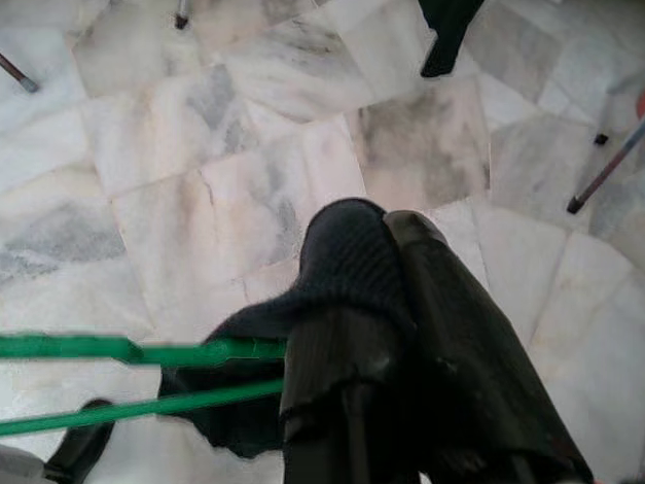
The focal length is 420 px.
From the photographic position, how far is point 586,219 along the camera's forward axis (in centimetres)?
92.2

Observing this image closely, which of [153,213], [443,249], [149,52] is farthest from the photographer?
[149,52]

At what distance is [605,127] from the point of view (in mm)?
1000

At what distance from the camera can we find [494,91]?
1019mm

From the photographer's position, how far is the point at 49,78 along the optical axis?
0.946 metres

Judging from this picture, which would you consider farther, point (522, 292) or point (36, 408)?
point (522, 292)

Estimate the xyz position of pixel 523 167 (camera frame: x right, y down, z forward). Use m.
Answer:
(0.465, -0.173, 0.951)

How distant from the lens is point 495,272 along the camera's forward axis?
2.854 feet

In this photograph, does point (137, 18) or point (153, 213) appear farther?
point (137, 18)

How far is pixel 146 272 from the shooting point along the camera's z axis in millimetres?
820

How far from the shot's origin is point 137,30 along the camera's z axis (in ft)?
3.301

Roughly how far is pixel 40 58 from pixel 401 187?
2.920 feet

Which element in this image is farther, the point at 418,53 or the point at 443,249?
the point at 418,53

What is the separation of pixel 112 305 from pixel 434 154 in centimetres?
75.0

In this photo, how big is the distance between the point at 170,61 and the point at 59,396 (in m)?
0.753

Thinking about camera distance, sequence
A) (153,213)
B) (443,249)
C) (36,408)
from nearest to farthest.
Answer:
(443,249), (36,408), (153,213)

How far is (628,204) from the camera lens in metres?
0.941

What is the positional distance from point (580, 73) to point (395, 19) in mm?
499

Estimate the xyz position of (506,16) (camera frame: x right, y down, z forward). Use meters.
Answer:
(0.500, -0.610, 1.107)

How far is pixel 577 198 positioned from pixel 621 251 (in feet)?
0.503

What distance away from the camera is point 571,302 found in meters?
0.866

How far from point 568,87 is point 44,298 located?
1282 mm

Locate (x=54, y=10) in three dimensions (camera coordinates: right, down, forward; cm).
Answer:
(-65.7, -56.5, 100.8)
